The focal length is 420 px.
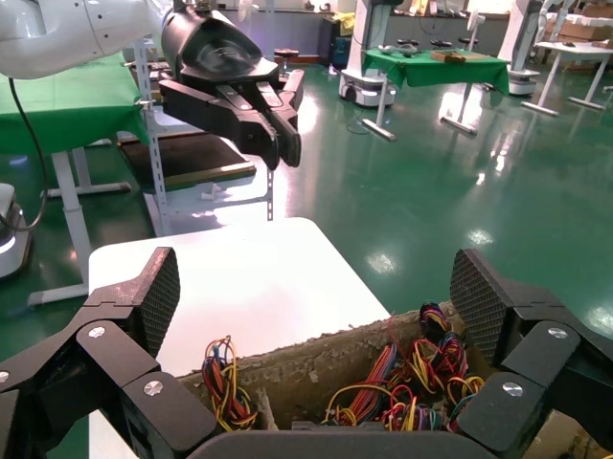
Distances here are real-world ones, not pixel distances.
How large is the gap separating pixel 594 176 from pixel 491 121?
3.438 ft

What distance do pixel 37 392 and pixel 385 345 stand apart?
41.0cm

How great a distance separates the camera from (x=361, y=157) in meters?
2.879

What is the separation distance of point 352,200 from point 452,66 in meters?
1.490

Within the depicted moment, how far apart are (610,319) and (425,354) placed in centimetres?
171.7

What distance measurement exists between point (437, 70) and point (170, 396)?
3.363 meters

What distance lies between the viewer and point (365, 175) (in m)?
2.656

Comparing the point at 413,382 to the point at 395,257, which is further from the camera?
the point at 395,257

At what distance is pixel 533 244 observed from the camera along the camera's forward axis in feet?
7.052

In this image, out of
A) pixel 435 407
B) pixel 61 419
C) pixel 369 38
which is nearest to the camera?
pixel 61 419

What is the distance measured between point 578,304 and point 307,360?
180.1cm

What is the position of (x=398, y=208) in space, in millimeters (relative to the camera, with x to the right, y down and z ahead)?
(506, -113, 2331)

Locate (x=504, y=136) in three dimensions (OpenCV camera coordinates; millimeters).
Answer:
(1566, -741, 3385)

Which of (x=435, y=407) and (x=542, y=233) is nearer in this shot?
(x=435, y=407)

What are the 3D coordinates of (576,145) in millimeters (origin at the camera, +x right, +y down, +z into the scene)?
(2065, -642, 3287)

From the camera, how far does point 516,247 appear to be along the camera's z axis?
211.7 centimetres

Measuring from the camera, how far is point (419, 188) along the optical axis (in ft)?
8.358

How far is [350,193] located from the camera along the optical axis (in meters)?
2.441

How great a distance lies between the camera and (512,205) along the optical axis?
246.5cm

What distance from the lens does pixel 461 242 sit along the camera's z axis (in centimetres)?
210.8

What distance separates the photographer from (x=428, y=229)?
2.171 m

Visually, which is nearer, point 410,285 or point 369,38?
point 410,285

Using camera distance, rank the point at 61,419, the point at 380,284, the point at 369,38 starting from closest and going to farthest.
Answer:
1. the point at 61,419
2. the point at 380,284
3. the point at 369,38
